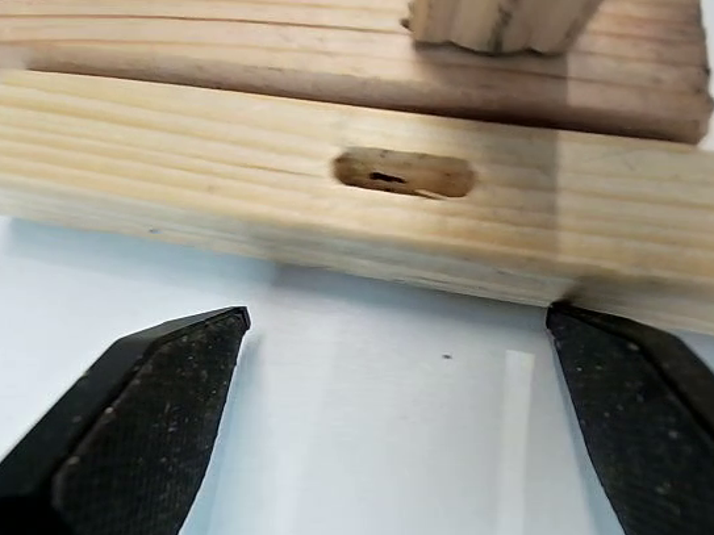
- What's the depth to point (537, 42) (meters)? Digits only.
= 0.081
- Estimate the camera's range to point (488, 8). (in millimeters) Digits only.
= 76
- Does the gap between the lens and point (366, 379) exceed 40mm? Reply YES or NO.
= YES
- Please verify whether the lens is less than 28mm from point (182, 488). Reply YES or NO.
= NO
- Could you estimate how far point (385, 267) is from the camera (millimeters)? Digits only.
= 94
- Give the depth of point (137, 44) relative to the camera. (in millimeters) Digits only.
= 101
